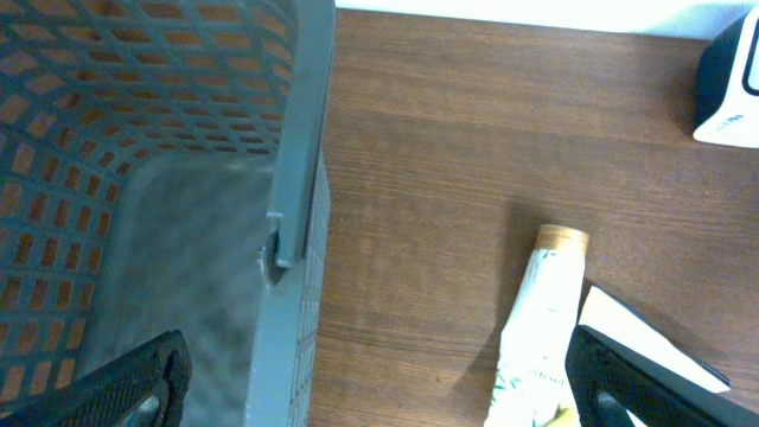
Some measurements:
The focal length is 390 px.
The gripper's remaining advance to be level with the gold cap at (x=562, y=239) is 27 cm.
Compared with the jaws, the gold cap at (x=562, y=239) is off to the right.
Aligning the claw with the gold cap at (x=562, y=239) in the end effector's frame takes 18 cm right and 12 cm down.
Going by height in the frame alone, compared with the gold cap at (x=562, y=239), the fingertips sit lower.
